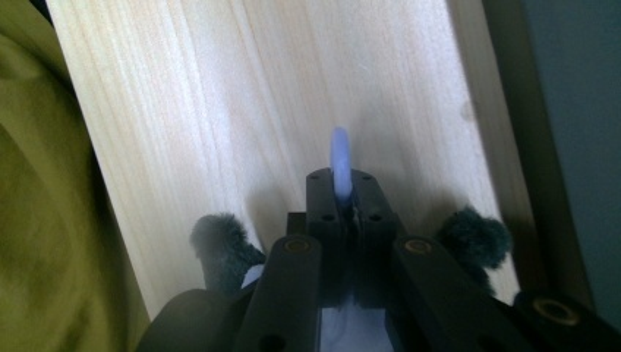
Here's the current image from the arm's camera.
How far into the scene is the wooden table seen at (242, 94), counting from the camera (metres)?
Approximately 0.119 m.
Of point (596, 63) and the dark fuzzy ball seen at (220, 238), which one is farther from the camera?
Probably the dark fuzzy ball seen at (220, 238).
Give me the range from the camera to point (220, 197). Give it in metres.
Somewhere near 0.129 m.
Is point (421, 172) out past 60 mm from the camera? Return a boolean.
true
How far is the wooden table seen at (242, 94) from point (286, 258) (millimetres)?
roughly 73 mm
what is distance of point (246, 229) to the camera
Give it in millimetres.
Close to 125 mm.
